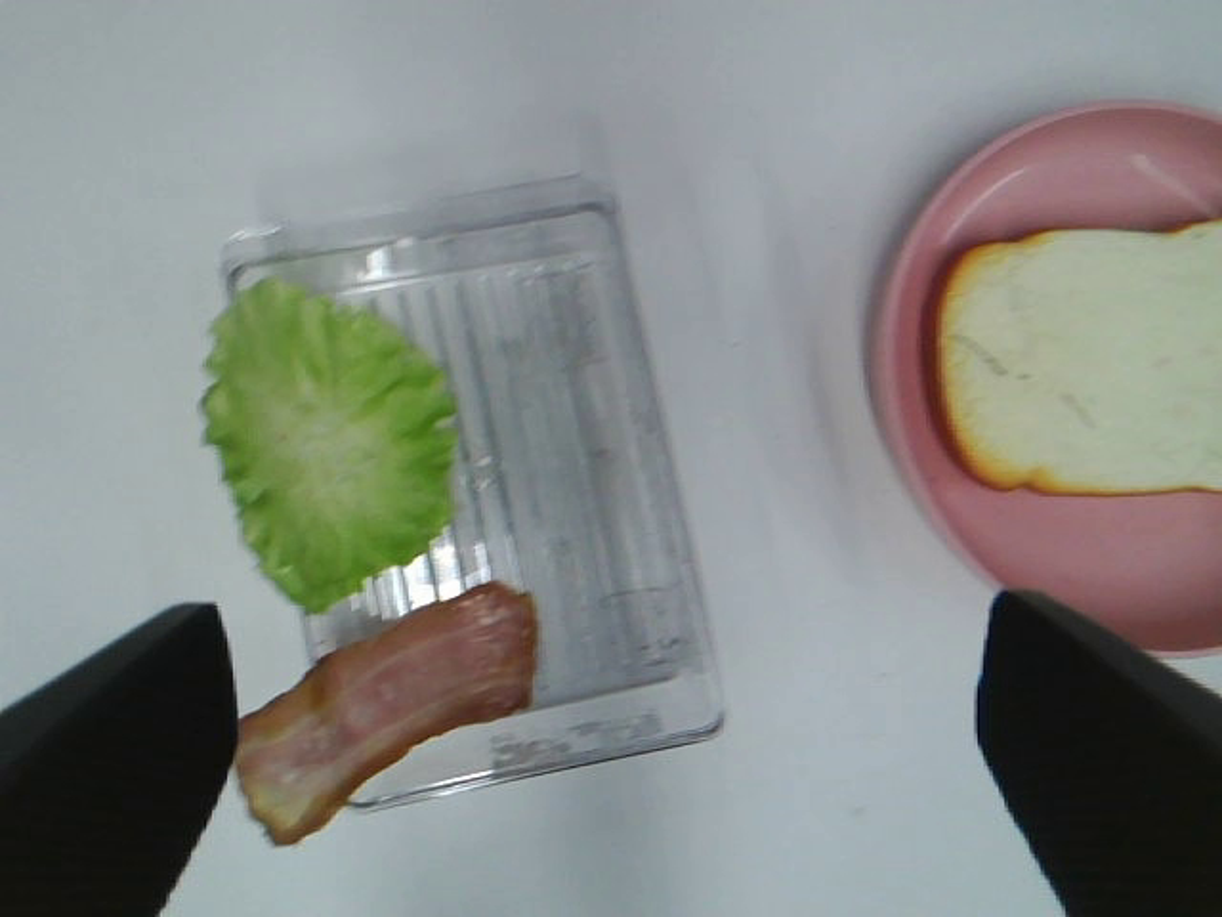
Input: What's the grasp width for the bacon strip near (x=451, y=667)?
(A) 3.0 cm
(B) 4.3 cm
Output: B
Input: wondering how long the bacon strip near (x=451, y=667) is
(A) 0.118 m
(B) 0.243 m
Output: A
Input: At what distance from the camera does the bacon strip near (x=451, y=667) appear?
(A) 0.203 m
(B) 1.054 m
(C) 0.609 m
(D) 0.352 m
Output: D
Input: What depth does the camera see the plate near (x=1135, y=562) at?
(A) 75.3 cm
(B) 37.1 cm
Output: B
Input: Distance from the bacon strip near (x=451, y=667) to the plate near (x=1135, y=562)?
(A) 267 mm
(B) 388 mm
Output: A
